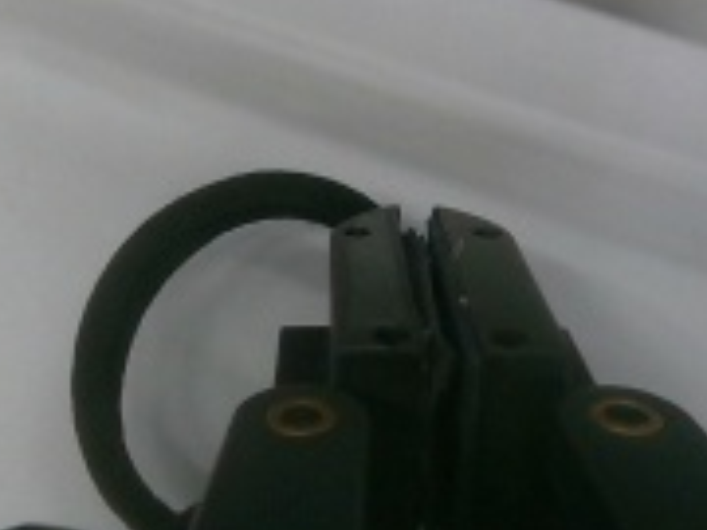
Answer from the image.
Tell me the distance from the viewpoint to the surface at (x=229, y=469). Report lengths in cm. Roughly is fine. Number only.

7

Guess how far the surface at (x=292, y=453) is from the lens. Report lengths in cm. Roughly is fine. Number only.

7

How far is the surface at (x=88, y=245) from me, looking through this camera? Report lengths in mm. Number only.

125

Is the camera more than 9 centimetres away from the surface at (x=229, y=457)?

No

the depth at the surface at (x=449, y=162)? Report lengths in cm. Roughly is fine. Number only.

13

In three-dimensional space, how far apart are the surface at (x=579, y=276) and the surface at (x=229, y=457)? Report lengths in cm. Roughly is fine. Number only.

7

